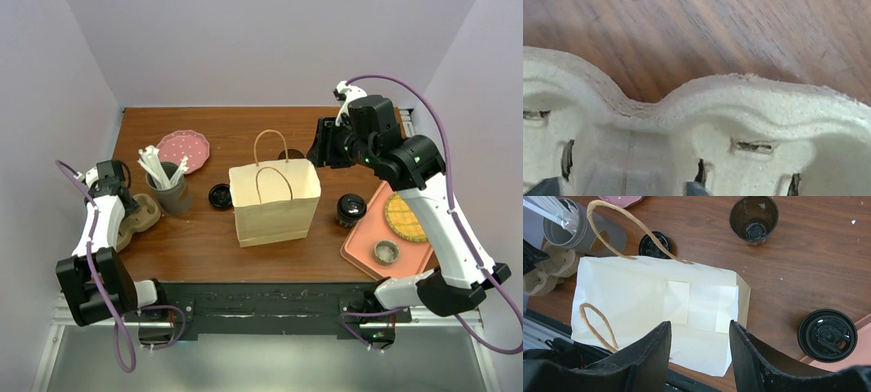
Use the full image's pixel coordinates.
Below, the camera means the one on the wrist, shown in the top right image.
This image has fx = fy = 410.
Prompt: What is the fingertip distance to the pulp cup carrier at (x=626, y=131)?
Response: About 26 millimeters.

